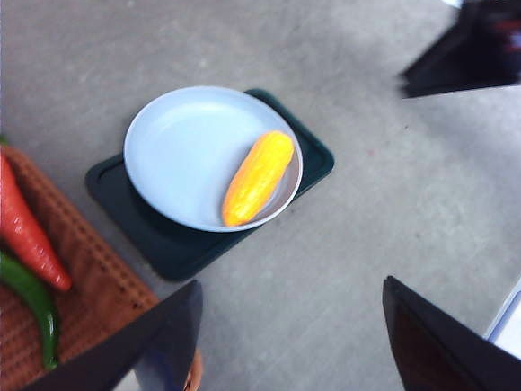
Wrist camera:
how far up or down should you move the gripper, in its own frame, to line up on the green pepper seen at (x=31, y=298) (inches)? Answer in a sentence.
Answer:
The up/down move of the end effector in its own frame that lines it up with the green pepper seen at (x=31, y=298) is 5.2 in down.
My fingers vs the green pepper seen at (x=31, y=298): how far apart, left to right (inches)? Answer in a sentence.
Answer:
Centering the tool tip on the green pepper seen at (x=31, y=298) calls for a sideways translation of 8.7 in left.
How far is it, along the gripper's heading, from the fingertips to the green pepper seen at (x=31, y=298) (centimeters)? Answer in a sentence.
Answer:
The forward offset of the green pepper seen at (x=31, y=298) from the gripper's fingertips along the gripper's pointing direction is 18.5 cm.
